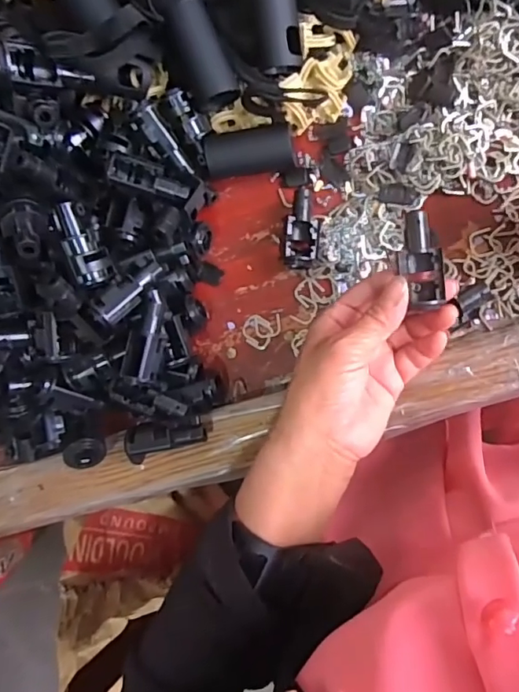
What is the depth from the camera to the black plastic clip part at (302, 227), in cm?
36.4
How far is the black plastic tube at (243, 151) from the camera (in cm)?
36.9
